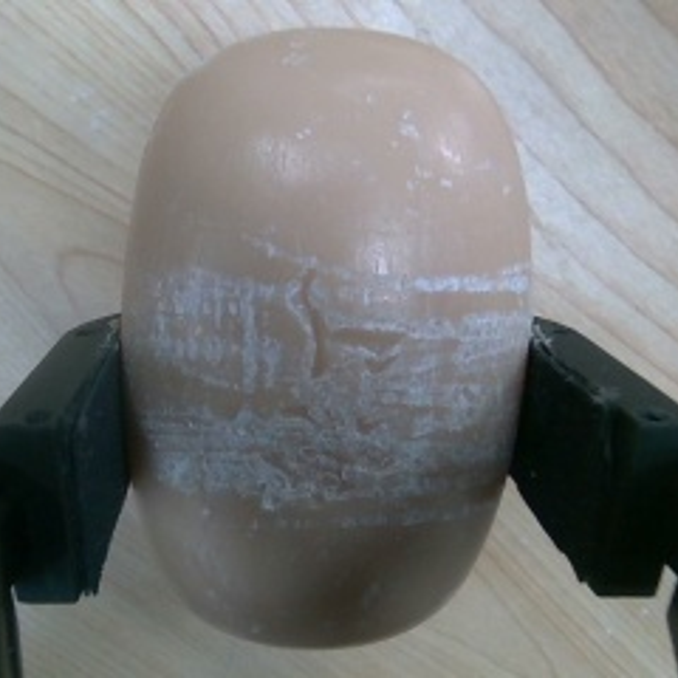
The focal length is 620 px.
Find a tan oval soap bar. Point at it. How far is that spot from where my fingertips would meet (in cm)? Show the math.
Where the fingertips would meet: at (329, 385), depth ≈ 11.2 cm
Tan oval soap bar: at (326, 326), depth ≈ 7.0 cm
Forward = object depth - fingertip depth = 7.0 - 11.2 = -4.2 cm
Right of the fingertips ≈ -0.4 cm
Down from the fingertips ≈ -1.0 cm
Straight-line distance = sqrt(forward^2 + right^2 + down^2) = sqrt((-4.2)^2 + (-0.4)^2 + (-1.0)^2) = 4.3 cm
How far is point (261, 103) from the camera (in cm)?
7.2
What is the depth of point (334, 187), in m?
0.068
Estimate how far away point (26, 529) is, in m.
0.070
